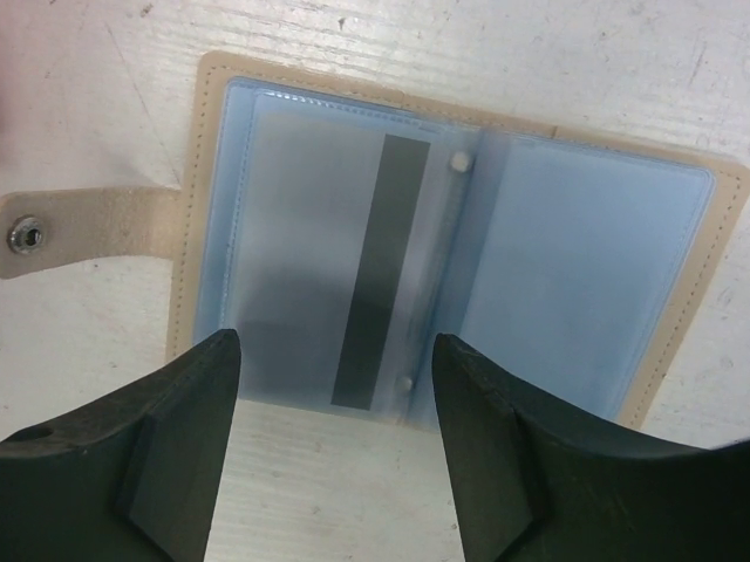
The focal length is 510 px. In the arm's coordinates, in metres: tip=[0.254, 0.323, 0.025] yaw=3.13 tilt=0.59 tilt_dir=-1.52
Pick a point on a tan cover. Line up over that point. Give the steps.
Tan cover: pixel (152, 225)
Going straight down, the gripper lands at: (335, 326)
Error right in the image: about -0.057 m
Error up in the image: about 0.031 m
Image right, in the arm's axes = (cos(yaw), sin(yaw)) = (cos(3.13), sin(3.13)) = (-1.000, 0.012)
Image up, in the arm's axes = (-sin(yaw), cos(yaw)) = (-0.012, -1.000)
Move = error right * image right + error up * image up = -0.057 * (-1.000, 0.012) + 0.031 * (-0.012, -1.000) = (0.057, -0.032) m
Target = tip + move = (0.254, 0.323) + (0.057, -0.032) = (0.311, 0.291) m
Distance to move = sqrt(0.057^2 + (-0.032)^2) = 0.065 m
Already lined up (within 0.02 m)? 0.065 >= 0.02, so no
